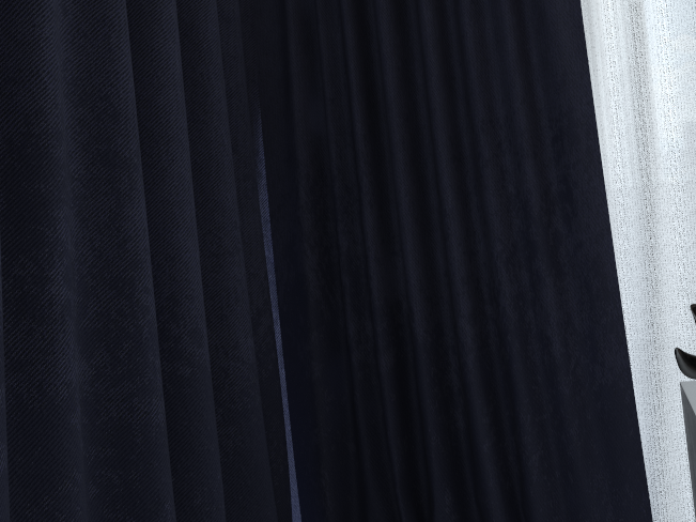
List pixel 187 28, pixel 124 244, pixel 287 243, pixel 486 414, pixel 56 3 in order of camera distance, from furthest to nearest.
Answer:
pixel 287 243
pixel 486 414
pixel 187 28
pixel 124 244
pixel 56 3

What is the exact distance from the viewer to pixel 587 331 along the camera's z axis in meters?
1.83

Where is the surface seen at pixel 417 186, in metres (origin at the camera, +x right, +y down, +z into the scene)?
(0.14, -0.15, 1.91)

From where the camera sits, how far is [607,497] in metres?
1.82

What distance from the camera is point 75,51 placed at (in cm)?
130

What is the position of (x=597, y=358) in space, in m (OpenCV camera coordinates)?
(0.47, 0.18, 1.82)

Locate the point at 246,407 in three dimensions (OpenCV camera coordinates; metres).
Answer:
(-0.18, 0.26, 1.69)

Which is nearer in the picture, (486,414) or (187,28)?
(187,28)

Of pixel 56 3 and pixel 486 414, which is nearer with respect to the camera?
pixel 56 3

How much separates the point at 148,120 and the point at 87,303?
335 mm

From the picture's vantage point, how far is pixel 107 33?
4.33ft

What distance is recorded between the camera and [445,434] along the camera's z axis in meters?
1.87

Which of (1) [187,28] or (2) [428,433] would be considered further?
(2) [428,433]

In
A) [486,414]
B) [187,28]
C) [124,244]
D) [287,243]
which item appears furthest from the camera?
[287,243]

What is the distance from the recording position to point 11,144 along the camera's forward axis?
1.18m

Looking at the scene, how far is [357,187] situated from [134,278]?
72cm

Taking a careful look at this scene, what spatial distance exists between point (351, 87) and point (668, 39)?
634mm

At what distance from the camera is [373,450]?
1.93 meters

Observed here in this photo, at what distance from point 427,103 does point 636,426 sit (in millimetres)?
744

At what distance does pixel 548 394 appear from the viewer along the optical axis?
6.06ft

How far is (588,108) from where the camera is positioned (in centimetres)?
182

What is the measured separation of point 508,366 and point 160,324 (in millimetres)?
713

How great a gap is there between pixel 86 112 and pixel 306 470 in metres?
0.97
